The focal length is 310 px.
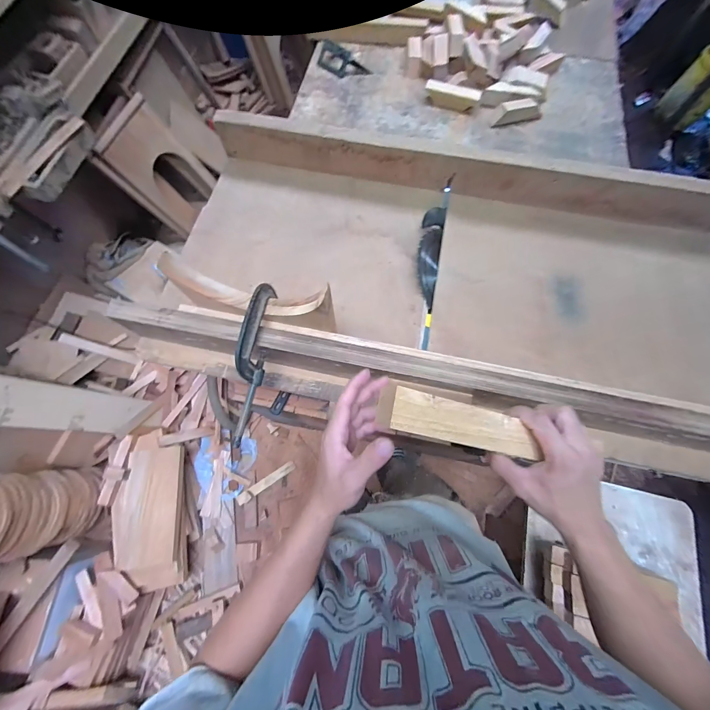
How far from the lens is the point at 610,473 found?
4.645 feet

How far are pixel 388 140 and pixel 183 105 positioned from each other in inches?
76.49

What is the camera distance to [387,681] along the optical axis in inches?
8.20

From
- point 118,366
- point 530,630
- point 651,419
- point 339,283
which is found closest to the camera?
point 530,630

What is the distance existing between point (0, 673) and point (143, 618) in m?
0.39

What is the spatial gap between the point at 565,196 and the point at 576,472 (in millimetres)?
715

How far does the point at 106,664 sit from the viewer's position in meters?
1.11

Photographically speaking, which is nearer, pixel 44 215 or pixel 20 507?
pixel 20 507

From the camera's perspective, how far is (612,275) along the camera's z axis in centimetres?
69.1

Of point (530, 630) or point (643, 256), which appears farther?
point (643, 256)

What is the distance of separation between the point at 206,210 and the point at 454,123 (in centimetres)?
78.6

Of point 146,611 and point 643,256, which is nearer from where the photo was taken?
point 643,256

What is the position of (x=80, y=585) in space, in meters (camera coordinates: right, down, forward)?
(-1.032, 0.866, 1.160)

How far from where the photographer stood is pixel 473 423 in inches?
12.67

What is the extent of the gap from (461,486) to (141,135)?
2.44 metres

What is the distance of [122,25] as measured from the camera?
56.34 inches

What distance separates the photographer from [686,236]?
28.80 inches

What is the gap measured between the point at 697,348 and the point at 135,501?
69.23 inches

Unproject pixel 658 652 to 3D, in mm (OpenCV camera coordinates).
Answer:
(268, 262, 272)

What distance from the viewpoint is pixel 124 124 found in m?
1.58

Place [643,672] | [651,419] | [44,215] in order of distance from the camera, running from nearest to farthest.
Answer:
[643,672] < [651,419] < [44,215]

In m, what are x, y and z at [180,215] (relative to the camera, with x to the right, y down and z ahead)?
(-1.073, -0.853, 1.893)

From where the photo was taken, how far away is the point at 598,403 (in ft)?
1.61
